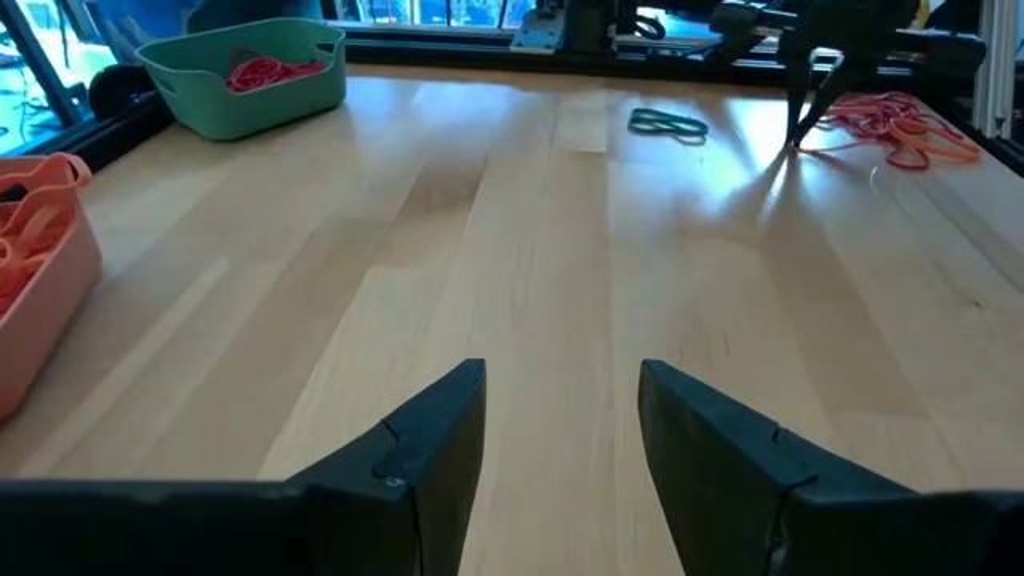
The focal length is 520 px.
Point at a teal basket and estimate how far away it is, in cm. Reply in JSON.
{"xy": [268, 40], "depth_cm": 48.5}
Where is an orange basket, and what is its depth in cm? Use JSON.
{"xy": [48, 240], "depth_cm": 25.4}
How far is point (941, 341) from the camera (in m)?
0.259
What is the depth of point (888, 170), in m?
0.399
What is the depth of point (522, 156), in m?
0.405
